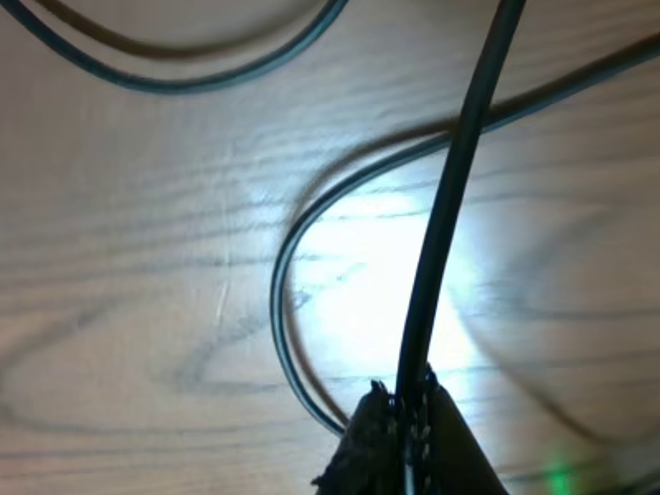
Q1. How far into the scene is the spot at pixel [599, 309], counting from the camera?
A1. 0.200 meters

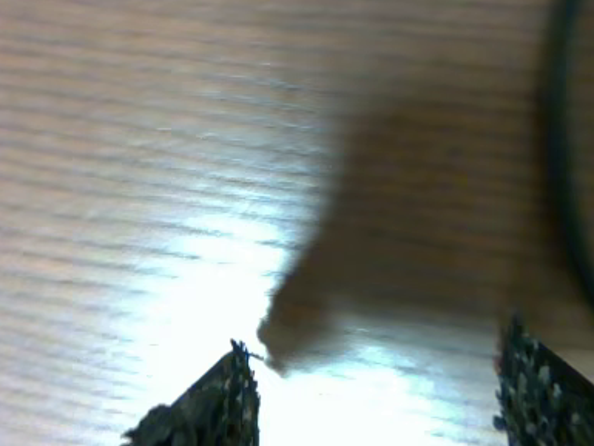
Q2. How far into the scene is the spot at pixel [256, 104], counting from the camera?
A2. 0.098 meters

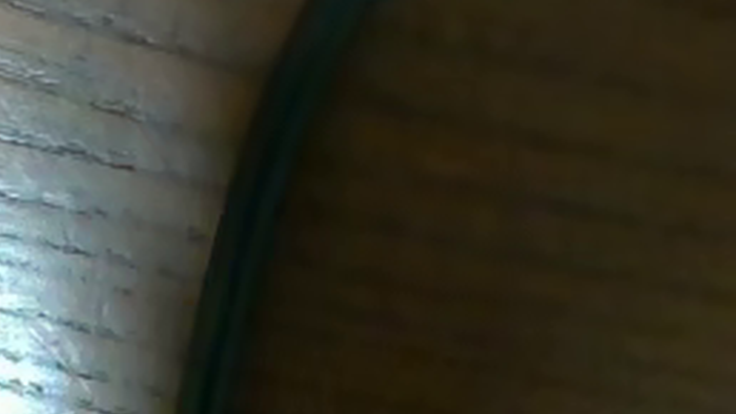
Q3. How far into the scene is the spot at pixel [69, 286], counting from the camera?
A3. 0.082 meters

